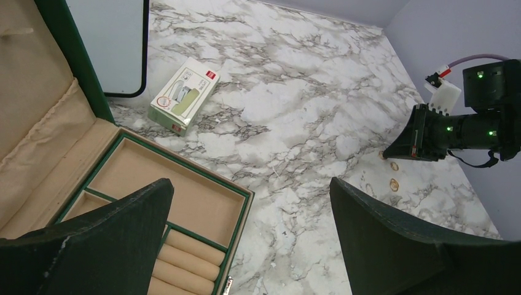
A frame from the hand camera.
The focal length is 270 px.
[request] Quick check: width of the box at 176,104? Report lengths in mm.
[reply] 56mm
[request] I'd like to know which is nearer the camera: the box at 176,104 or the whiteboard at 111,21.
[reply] The whiteboard
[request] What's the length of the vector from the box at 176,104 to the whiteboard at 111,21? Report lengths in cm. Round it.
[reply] 11cm
